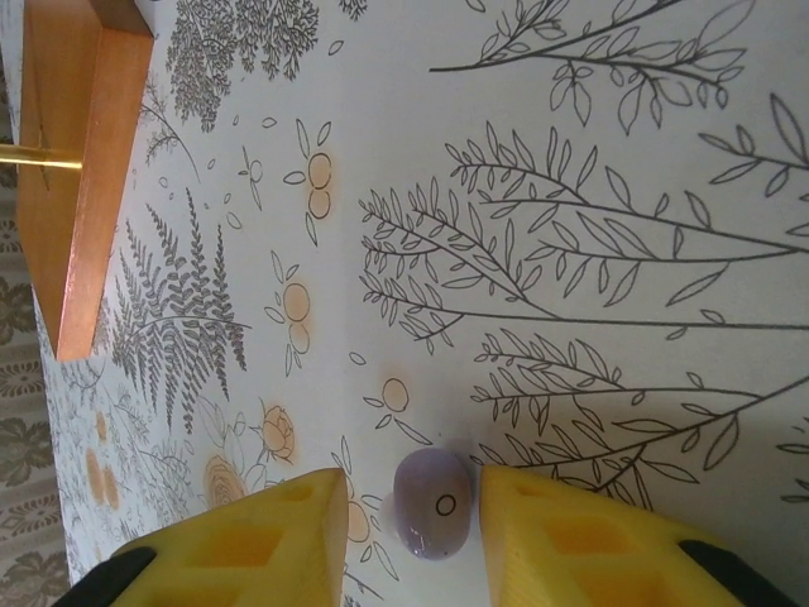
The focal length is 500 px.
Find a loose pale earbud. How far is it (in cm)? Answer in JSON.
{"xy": [431, 502], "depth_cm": 9.3}
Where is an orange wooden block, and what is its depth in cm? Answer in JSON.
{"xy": [89, 165], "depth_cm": 21.5}
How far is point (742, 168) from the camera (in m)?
0.063
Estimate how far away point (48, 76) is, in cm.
23.7
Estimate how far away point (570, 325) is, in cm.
8.2
